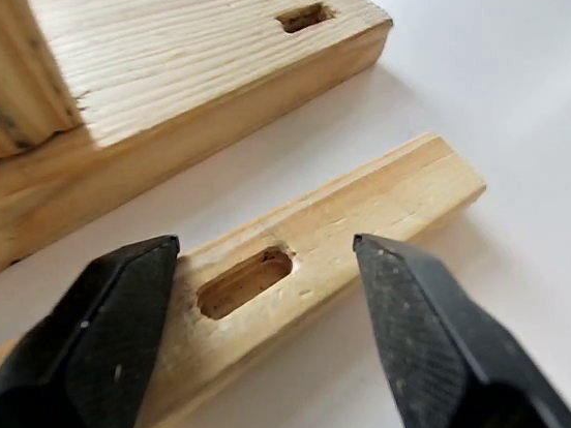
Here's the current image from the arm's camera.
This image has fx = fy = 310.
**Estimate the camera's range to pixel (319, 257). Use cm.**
It's roughly 10.2 centimeters from the lens.

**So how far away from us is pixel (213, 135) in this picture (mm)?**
129 millimeters, roughly.

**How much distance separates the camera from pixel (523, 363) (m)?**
About 0.054 meters.

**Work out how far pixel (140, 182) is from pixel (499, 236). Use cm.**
Around 15.1 centimeters, point to point.

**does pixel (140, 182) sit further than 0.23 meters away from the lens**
no

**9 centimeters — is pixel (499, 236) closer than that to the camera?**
no

